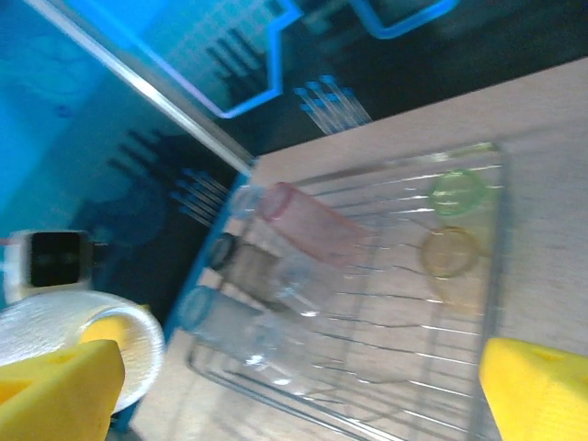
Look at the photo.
| the green cup at 457,191 camera distance | 365 mm |
| distance from camera to the blue cup at 197,308 | 473 mm |
| nearer the camera, the spot at pixel 260,426 or the orange cup at 447,251 | The orange cup at 447,251 |
| farther object (the spot at pixel 24,327 | the pink cup at 312,225) | The pink cup at 312,225 |
| range offset the spot at pixel 193,148 behind the grey cup at 225,250 | 452 mm |
| the spot at pixel 472,118 behind the spot at pixel 89,362 (depth) | 465 mm |
| est. distance the green cup at 457,191 to the blue cup at 197,308 | 344 mm |
| depth at the spot at pixel 336,209 | 656 mm |
